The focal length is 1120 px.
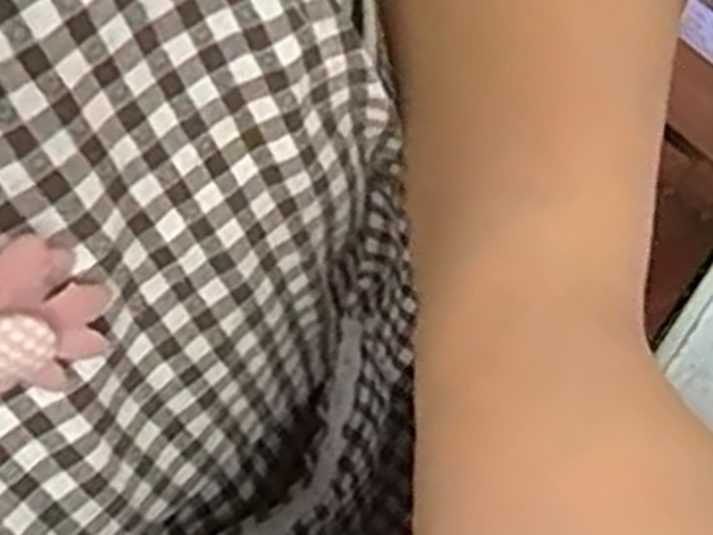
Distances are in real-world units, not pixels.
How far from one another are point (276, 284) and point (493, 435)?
0.312 ft

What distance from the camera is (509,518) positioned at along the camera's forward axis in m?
0.161

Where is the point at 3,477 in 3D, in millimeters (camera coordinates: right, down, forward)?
(-68, 42, 231)

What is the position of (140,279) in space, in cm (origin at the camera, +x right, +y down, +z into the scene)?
(-4.1, 0.3, 23.1)

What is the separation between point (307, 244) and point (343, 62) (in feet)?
0.142

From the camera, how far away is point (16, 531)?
0.236 metres

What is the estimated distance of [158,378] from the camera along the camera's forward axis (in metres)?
0.245

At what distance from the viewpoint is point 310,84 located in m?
0.230

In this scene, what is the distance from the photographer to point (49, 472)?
0.236 meters

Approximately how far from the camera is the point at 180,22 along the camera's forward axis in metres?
0.210

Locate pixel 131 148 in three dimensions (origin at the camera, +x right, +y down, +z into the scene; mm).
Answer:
(-40, -21, 215)

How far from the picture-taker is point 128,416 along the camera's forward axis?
244mm

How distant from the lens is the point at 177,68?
0.213 m

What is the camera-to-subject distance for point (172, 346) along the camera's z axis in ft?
0.798

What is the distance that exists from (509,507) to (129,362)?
0.103 metres

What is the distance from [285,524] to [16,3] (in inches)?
8.49

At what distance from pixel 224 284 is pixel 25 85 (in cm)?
6.1
